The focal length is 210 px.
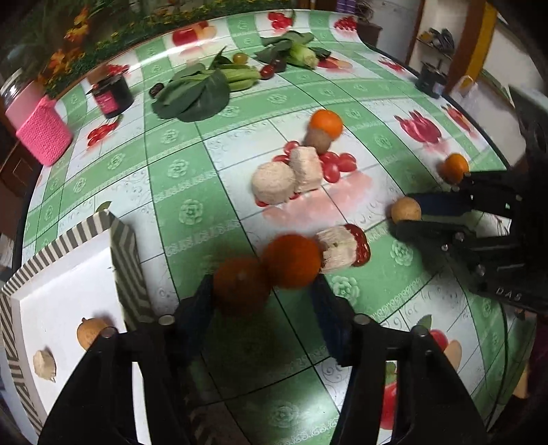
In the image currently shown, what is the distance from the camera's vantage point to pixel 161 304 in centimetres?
12.0

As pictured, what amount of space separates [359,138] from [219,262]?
0.17 m

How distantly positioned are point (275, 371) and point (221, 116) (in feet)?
0.74

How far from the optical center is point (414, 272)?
0.12m

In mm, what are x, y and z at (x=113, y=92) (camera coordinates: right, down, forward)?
(-214, -188, 198)

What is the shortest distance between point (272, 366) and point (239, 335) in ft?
0.09

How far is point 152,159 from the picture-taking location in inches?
6.95

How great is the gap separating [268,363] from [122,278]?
0.316 ft

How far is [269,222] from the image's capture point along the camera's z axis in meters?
0.14

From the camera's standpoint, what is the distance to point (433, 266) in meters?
0.12

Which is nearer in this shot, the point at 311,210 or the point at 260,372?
the point at 260,372

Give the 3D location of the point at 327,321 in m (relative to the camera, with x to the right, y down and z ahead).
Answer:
(0.028, 0.043, 0.084)

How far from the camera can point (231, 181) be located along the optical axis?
16.0 centimetres

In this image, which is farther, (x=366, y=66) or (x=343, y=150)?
(x=366, y=66)

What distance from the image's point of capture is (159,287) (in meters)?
0.12

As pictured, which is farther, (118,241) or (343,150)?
(343,150)

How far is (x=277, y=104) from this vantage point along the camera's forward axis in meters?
0.20

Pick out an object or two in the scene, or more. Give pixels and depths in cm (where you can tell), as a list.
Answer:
- orange (239, 285): 9.9 cm
- striped box (65, 259)
